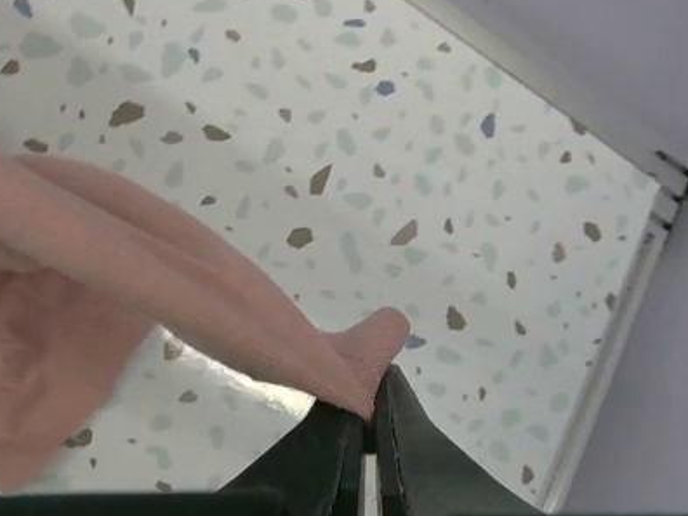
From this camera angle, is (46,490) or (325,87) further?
(325,87)

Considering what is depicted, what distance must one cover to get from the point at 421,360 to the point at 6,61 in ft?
1.111

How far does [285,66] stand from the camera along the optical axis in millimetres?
502

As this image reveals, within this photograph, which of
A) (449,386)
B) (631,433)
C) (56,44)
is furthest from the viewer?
(631,433)

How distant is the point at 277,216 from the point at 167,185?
7.6 centimetres

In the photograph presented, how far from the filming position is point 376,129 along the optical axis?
0.515 meters

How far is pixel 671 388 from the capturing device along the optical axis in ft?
1.726

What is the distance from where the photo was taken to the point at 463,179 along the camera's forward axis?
0.530 metres

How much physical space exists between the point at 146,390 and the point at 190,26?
24.9cm

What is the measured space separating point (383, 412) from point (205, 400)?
0.357m

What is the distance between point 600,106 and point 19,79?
0.447 m

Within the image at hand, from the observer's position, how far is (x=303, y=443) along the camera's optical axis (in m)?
0.096

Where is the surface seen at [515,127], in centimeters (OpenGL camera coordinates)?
(13.9, 10.5, -55.2)

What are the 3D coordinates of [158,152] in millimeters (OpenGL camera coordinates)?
(-123, 70, -464)

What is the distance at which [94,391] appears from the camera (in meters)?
0.421

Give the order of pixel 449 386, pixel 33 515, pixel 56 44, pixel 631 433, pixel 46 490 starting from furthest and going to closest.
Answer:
pixel 631 433
pixel 449 386
pixel 56 44
pixel 46 490
pixel 33 515

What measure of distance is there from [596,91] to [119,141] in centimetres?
38.7

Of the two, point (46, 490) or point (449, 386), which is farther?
point (449, 386)

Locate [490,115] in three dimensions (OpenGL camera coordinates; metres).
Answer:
(0.117, 0.113, -0.547)

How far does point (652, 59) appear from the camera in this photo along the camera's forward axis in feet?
1.706

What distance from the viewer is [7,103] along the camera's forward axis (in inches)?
17.40

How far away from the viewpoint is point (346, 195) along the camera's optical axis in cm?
50.0

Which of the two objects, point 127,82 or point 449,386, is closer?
point 127,82
